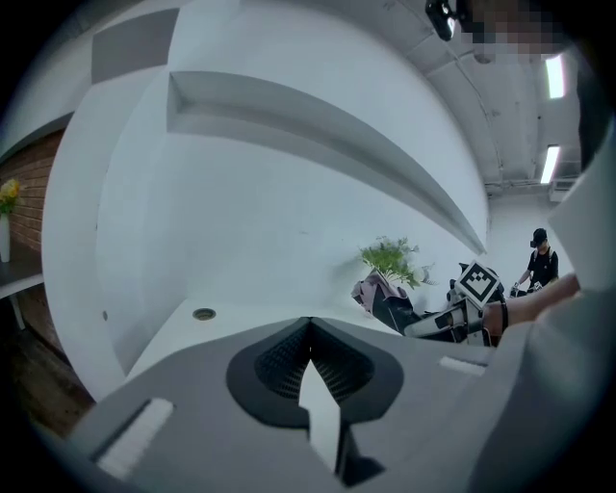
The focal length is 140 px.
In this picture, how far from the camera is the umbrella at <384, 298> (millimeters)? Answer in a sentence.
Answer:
The depth is 255mm.
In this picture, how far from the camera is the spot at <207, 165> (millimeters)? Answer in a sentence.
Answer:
The depth is 379mm.
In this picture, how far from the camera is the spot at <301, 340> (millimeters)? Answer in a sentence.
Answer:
The depth is 91mm.
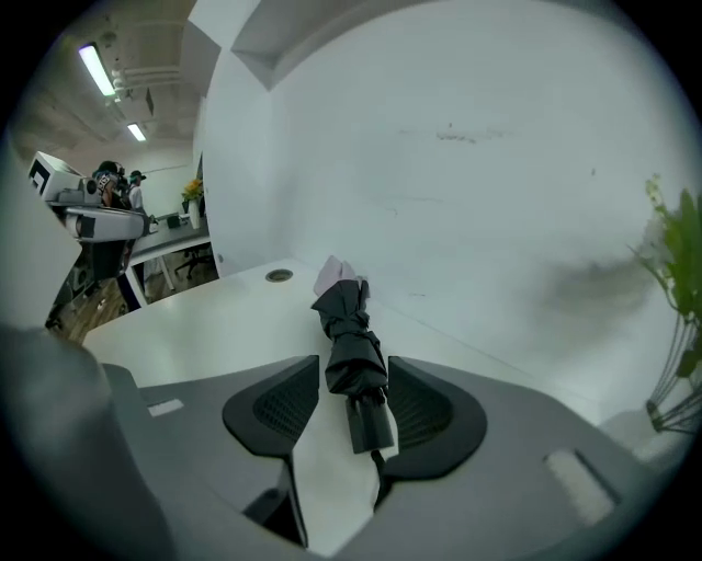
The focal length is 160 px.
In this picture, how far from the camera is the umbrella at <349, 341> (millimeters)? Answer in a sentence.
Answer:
The depth is 160mm.
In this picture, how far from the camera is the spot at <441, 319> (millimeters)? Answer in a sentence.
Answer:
The depth is 239mm.
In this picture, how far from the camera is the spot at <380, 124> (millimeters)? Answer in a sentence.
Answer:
The depth is 196mm.
